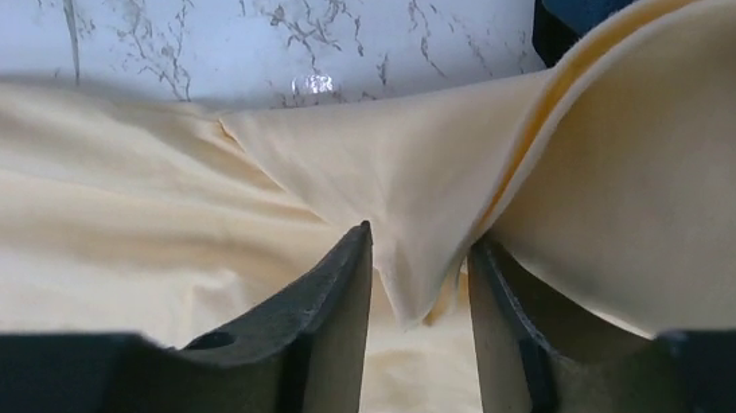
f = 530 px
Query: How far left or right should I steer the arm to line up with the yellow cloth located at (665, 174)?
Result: Right by 2.3 inches.
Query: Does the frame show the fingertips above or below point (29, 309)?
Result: Above.
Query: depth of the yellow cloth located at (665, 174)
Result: About 4.9 inches.
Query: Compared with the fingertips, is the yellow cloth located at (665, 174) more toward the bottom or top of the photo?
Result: Top.
